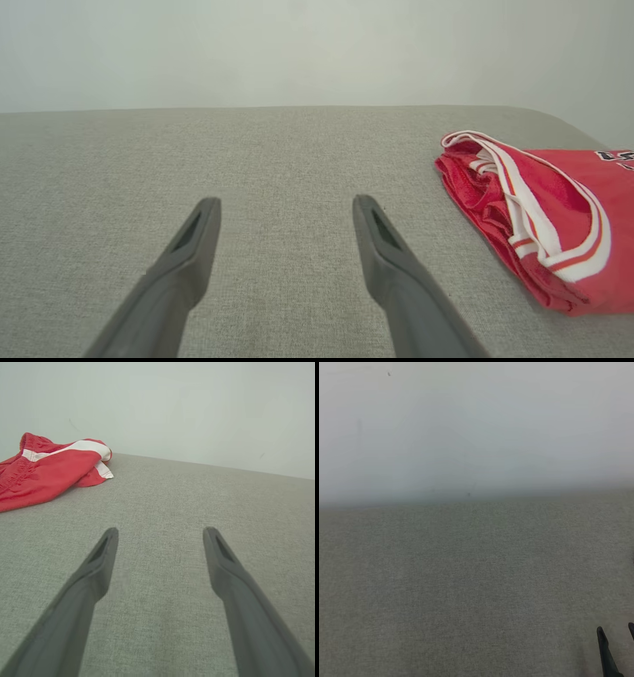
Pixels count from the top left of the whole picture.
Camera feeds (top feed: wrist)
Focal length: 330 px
Judging by eye, pixel (x=264, y=210) is 24.9 cm from the camera.
The camera sees the jersey located at (x=609, y=233) at a depth of 20.0 cm.
From where the picture was taken, pixel (x=29, y=12) is about 54.6 cm away.
The estimated depth of pixel (x=407, y=157) from the camera is 32.1 cm.
The real-world distance between the jersey located at (x=609, y=233) and pixel (x=575, y=63) is approximately 54.0 cm.
